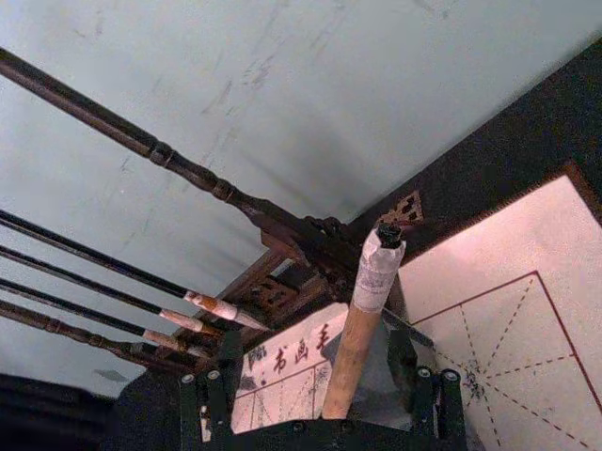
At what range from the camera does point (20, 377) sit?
2.732 feet

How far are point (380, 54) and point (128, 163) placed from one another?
9.94 inches

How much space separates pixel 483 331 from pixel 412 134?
176 mm

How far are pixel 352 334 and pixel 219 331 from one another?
21.2 cm

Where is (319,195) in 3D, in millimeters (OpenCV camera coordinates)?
(21, -31, 382)

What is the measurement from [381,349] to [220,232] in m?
0.28

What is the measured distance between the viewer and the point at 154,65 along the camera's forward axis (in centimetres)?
28.6

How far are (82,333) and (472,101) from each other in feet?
1.35

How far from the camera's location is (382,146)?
33.4 centimetres

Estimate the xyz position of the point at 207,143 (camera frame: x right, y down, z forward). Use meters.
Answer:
(-0.084, -0.076, 0.339)

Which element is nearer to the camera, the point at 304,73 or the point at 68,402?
the point at 304,73

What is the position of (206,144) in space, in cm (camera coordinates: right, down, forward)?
(-8.5, -7.5, 33.9)

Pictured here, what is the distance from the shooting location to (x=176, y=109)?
1.029 ft

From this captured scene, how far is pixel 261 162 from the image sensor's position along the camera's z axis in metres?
0.35

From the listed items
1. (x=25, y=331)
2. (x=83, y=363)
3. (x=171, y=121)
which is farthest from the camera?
(x=83, y=363)

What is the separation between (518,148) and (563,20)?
3.53 inches

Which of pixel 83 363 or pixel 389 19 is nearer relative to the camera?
pixel 389 19

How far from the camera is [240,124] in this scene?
1.058ft

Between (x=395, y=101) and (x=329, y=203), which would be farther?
(x=329, y=203)

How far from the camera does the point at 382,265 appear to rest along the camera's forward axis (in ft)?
0.44

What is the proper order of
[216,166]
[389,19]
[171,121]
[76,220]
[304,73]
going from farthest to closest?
[76,220] → [216,166] → [171,121] → [304,73] → [389,19]

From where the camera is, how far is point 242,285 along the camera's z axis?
0.29 metres

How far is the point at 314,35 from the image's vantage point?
0.27 m
